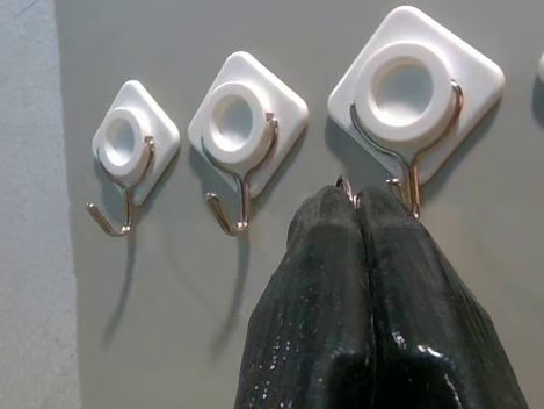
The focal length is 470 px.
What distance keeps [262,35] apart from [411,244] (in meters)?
0.109

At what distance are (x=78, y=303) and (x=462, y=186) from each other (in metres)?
0.182

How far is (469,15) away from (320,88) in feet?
0.157

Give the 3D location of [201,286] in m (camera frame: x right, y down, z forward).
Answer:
(-0.026, 0.031, 0.181)

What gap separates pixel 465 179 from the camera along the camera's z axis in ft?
0.403

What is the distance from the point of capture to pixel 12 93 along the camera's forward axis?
255 millimetres

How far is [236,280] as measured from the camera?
17.1 cm

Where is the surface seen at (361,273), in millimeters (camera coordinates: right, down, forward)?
(13, 10, 68)

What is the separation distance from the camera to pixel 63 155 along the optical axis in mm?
229

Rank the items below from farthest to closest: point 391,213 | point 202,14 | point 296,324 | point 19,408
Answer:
point 19,408
point 202,14
point 391,213
point 296,324

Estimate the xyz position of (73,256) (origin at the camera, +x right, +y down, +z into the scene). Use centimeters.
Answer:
(-9.2, 2.4, 22.7)

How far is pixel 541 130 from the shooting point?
0.363ft

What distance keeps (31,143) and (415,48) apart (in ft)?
0.663

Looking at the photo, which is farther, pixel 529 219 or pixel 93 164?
pixel 93 164

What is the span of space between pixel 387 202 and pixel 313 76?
0.071 m

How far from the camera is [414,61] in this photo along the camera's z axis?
0.123m

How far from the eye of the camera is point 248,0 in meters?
0.160

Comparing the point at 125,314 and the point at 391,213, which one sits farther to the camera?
the point at 125,314

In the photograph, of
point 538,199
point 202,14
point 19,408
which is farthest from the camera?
point 19,408

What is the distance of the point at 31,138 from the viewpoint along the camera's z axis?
0.804 feet

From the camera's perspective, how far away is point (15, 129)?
10.01 inches

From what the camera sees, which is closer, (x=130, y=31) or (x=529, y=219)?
(x=529, y=219)

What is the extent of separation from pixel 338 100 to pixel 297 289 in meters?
0.089
